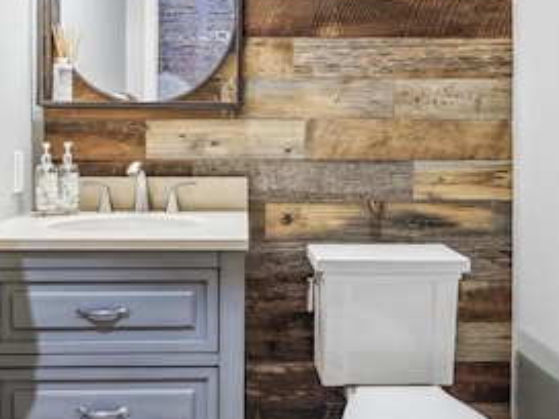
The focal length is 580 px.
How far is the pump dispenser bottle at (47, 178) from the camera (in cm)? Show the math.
Edges: (46, 141), (46, 214)
Actual span ≈ 23.1 cm
Span in the image = 214 − 141 = 73 px
Distance = focal length × actual span ÷ span in the image = 580 × 23.1 ÷ 73 = 183.5 cm
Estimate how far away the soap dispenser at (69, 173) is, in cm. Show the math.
Edges: (69, 140), (69, 214)
Actual span ≈ 23.3 cm
Span in the image = 214 − 140 = 74 px
Distance = focal length × actual span ÷ span in the image = 580 × 23.3 ÷ 74 = 182.6 cm
